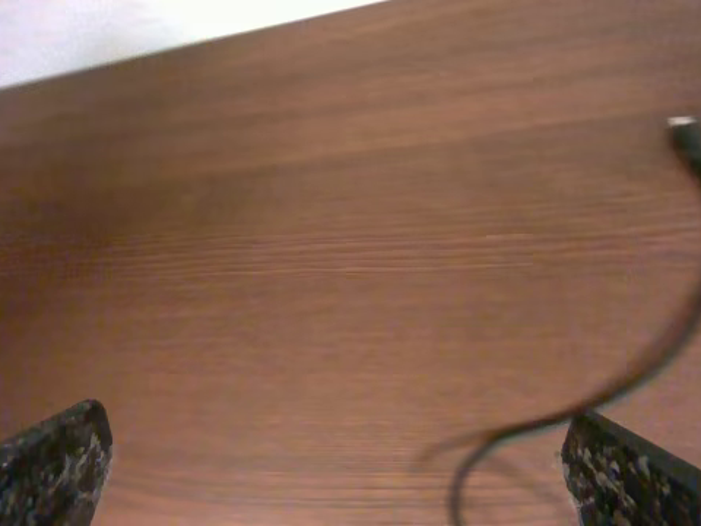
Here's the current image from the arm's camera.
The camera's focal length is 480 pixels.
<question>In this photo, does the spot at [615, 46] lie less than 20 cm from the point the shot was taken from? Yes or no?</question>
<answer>no</answer>
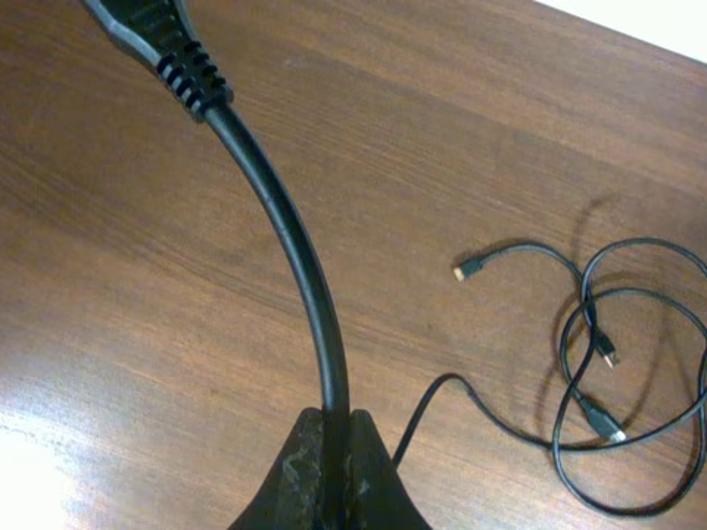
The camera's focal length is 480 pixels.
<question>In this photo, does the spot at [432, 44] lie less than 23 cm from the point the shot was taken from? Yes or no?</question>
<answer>no</answer>
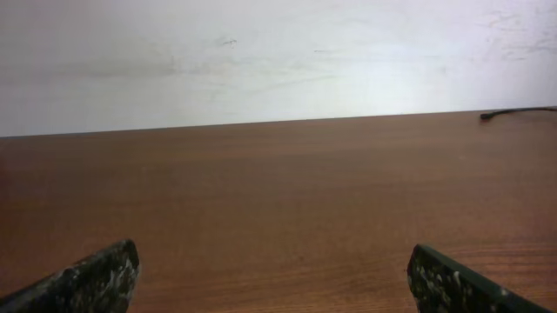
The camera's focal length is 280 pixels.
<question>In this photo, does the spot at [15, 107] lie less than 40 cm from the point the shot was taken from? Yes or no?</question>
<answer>no</answer>
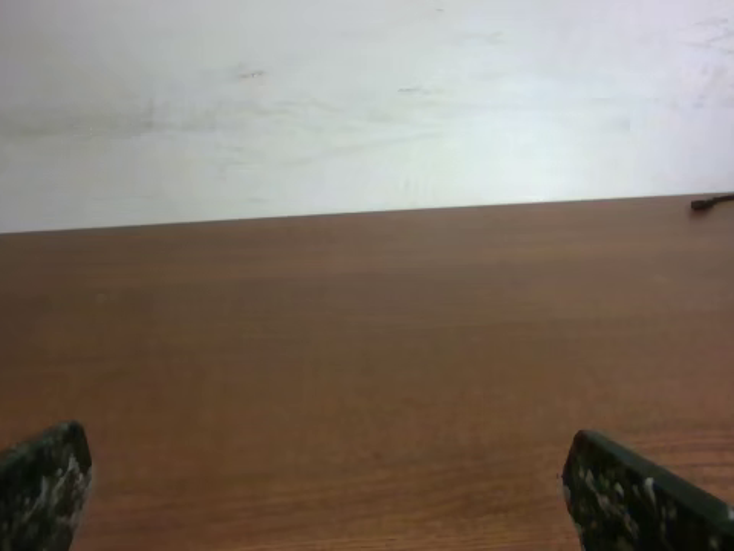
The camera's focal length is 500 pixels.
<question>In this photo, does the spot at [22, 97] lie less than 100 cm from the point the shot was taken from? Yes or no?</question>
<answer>yes</answer>
